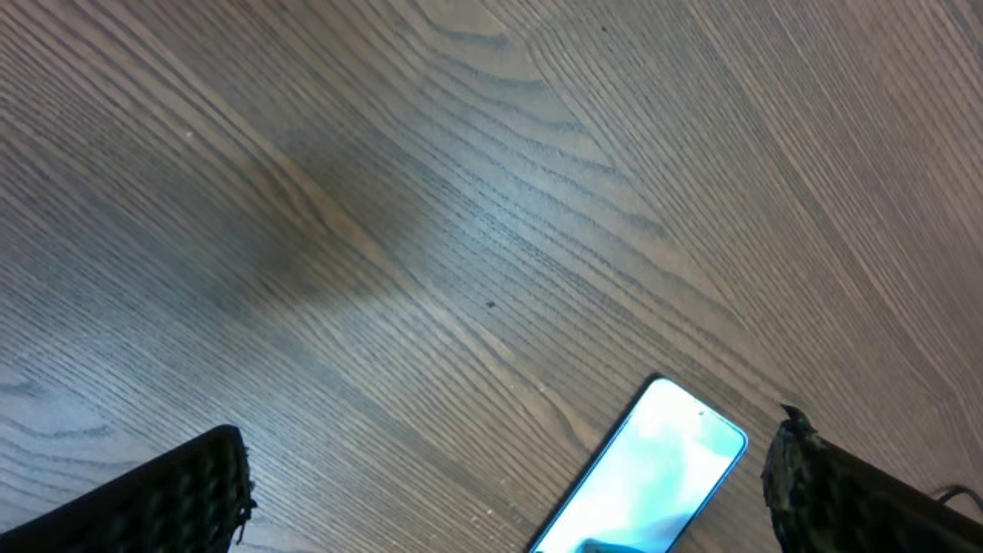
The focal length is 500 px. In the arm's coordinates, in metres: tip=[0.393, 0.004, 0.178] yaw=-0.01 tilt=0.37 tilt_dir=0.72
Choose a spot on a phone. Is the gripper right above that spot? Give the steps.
Phone: at (664, 461)
Going straight down, the gripper lands at: (395, 267)
Error right in the picture ≈ 0.178 m
Error up in the picture ≈ -0.143 m
Picture right, in the arm's axes = (cos(yaw), sin(yaw)) = (cos(-0.01), sin(-0.01)) = (1.000, -0.010)
Picture up, in the arm's axes = (-sin(yaw), cos(yaw)) = (0.010, 1.000)
Move = error right · picture right + error up · picture up = 0.178 · (1.000, -0.010) + (-0.143) · (0.010, 1.000) = (0.177, -0.145) m
Target = tip + move = (0.393, 0.004) + (0.177, -0.145) = (0.570, -0.141) m
Distance to move = √(0.177² + (-0.145)²) = 0.229 m
Lined up (within 0.02 m)? 0.229 ≥ 0.02, so no
